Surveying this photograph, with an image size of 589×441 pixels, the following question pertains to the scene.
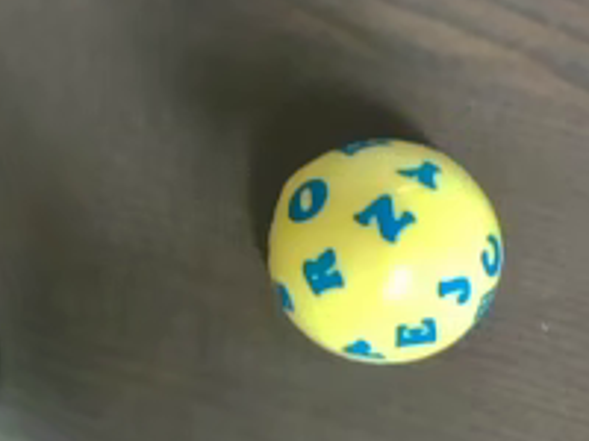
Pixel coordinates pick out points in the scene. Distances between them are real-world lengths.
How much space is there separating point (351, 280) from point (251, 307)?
59mm

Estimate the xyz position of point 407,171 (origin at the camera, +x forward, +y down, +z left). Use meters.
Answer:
(0.271, -0.013, -0.029)

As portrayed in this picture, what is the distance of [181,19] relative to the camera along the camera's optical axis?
338 millimetres

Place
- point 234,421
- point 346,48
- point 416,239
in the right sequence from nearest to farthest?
point 416,239 → point 234,421 → point 346,48

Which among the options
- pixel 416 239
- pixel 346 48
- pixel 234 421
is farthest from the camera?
pixel 346 48

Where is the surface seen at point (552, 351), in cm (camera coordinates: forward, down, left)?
(33.3, 4.3, -8.2)

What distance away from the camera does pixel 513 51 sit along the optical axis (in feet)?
1.192

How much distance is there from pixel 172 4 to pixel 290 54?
0.045m

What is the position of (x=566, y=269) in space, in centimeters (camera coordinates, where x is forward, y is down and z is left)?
(34.3, 1.7, -8.8)

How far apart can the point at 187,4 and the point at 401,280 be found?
0.138m

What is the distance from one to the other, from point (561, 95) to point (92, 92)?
0.539 feet

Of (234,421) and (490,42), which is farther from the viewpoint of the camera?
(490,42)

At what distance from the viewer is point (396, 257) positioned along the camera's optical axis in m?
0.262

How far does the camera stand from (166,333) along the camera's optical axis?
30.5 cm

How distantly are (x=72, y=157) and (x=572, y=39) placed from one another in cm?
18.5

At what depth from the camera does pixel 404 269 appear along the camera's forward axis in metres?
0.262

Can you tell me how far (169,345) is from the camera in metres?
0.304

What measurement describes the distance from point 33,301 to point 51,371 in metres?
0.024

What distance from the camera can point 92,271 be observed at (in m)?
0.305

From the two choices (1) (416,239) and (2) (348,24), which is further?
(2) (348,24)

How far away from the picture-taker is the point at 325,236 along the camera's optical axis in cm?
26.7

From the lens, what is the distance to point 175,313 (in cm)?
30.7
